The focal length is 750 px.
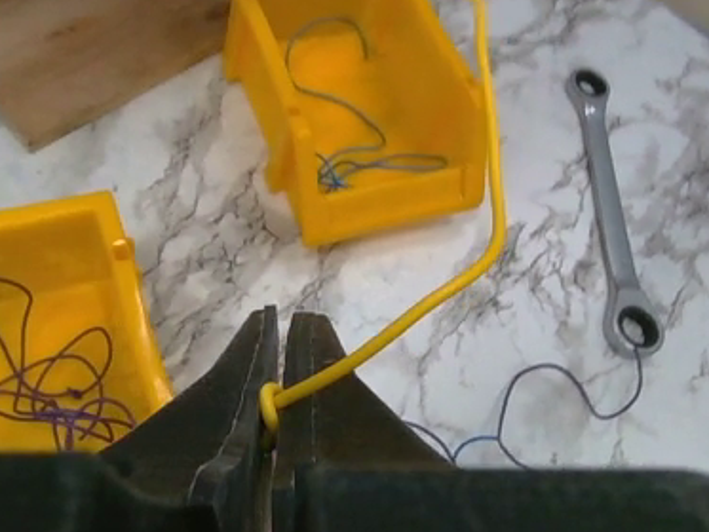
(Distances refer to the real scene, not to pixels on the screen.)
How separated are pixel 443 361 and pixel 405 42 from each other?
20.7cm

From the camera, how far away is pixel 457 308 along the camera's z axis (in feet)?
1.503

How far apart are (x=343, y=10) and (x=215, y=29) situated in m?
0.090

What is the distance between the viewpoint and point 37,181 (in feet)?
1.388

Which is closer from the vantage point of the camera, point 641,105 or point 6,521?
point 6,521

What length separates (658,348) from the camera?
1.547 feet

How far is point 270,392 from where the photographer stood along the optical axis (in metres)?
0.100

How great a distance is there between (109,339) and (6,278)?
0.058 metres

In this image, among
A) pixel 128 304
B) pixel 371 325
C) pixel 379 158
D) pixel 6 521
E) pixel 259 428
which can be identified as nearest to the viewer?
pixel 6 521

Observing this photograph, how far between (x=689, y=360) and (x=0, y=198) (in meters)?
0.433

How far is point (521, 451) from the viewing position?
0.427 meters

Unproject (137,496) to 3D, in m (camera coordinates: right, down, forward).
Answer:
(-0.012, 0.013, 0.041)

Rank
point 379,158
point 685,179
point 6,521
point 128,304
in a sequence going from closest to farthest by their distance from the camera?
point 6,521 → point 128,304 → point 379,158 → point 685,179

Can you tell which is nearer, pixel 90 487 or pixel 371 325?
pixel 90 487

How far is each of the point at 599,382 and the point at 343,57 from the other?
0.276m

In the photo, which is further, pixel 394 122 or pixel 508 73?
pixel 508 73

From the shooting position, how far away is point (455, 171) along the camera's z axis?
1.473 ft

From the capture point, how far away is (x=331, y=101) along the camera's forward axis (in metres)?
0.502

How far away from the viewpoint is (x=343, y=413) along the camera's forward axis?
0.093m

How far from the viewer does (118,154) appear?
0.445m

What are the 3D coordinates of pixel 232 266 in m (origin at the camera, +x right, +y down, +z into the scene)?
(-0.071, 0.000, 0.431)

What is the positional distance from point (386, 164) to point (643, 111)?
0.232m

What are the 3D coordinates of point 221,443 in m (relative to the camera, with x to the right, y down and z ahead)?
(-0.015, 0.020, 0.082)
